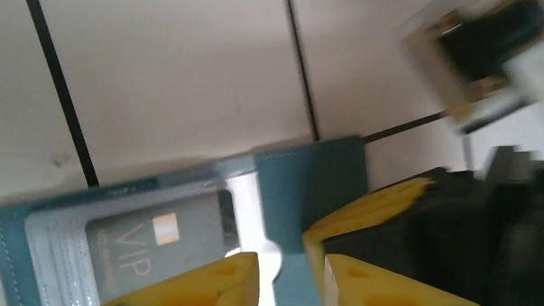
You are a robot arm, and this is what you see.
**remaining gripper advance to the holder at <311, 174>, in m?**
Roughly 0.081 m

**Which way is the holder at <311, 174>, left or right of the gripper jaws?**
Right

**What's the forward offset of the grey card marked VIP at <153, 237> from the fingertips along the tool axis, in m?**
Roughly 0.038 m

